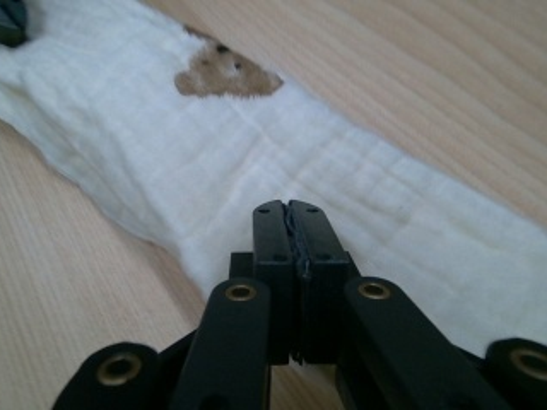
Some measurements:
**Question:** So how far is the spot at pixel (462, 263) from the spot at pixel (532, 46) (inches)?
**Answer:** 4 in

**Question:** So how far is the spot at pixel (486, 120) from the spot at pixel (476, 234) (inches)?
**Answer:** 2 in

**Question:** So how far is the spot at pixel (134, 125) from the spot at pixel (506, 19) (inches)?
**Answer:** 7 in

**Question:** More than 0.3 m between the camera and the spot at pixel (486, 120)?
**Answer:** No

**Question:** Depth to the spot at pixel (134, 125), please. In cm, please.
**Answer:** 14 cm

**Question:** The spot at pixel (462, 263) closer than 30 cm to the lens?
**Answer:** Yes

